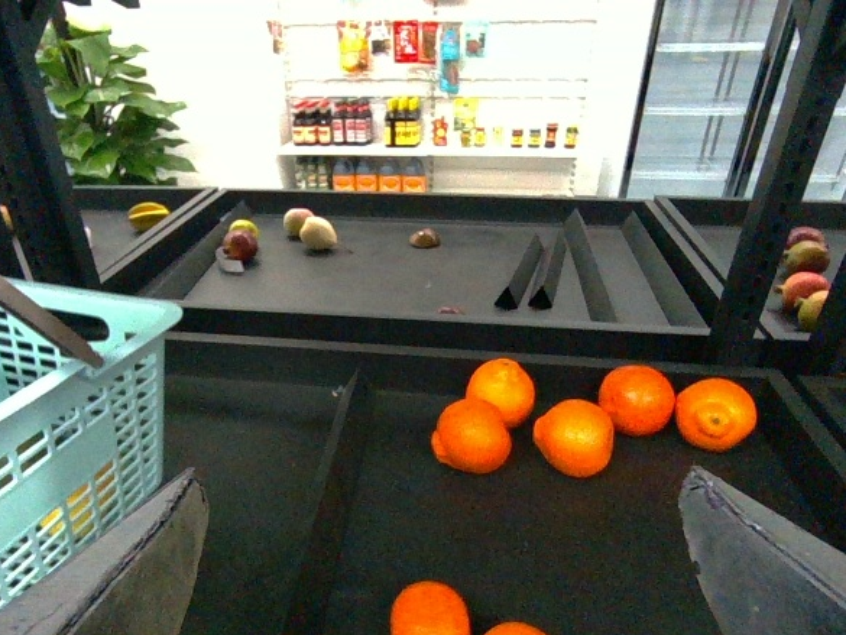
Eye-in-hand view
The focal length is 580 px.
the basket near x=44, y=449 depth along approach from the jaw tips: 22.7 cm
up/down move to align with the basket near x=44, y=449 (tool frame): 18.1 cm down
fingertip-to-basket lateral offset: 24.0 cm left
